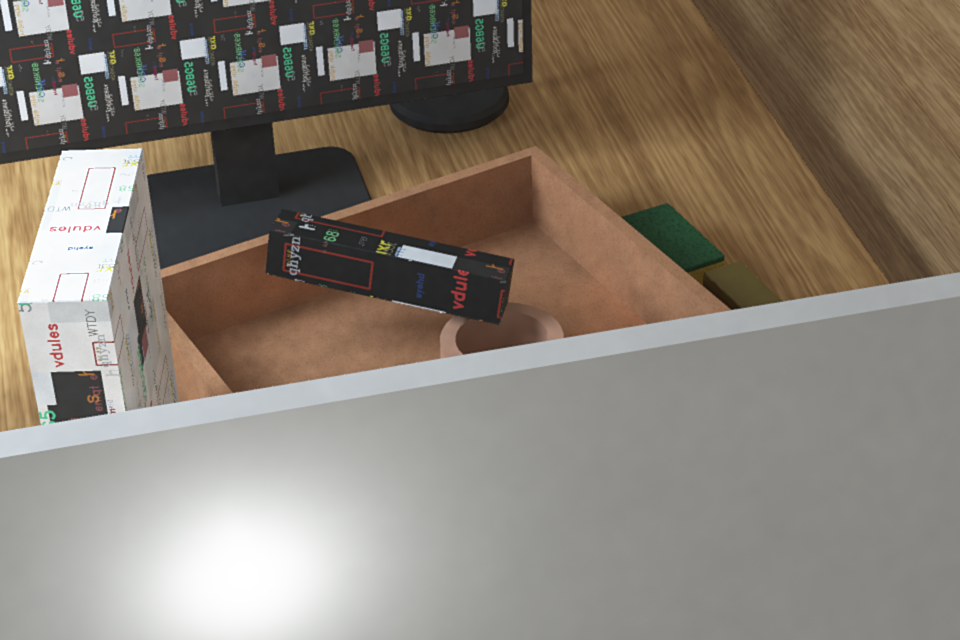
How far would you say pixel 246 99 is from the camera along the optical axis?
192.1 cm

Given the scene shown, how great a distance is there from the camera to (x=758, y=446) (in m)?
1.119

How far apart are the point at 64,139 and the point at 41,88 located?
55 millimetres

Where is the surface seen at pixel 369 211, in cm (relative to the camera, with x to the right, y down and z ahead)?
(-9.6, -9.5, 186.0)

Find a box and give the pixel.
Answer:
[389,266]

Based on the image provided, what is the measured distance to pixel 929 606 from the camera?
4.004 ft

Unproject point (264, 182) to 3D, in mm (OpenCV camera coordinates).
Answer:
(-201, -128, 1986)

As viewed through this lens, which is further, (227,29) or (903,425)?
(227,29)

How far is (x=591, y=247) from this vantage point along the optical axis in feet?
6.156

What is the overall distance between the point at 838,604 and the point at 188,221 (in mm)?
936

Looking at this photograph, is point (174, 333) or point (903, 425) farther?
point (174, 333)

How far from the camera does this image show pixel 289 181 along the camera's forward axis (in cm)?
202.2

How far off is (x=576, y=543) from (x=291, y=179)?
96.0cm

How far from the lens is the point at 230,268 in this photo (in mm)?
1814

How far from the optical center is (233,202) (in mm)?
1990

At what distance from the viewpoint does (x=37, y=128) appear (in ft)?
6.183

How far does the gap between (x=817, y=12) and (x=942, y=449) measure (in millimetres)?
1075

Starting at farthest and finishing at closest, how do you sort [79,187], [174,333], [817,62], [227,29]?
[817,62], [227,29], [174,333], [79,187]
